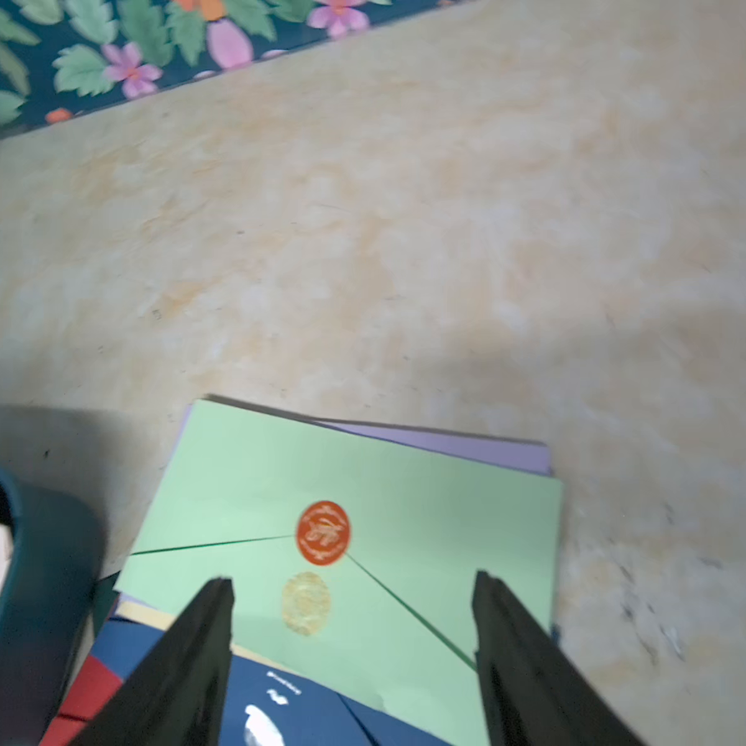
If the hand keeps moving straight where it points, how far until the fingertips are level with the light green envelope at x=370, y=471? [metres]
0.120
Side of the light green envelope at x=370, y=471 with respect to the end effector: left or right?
right
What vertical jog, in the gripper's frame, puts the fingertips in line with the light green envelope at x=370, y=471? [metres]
0.065 down
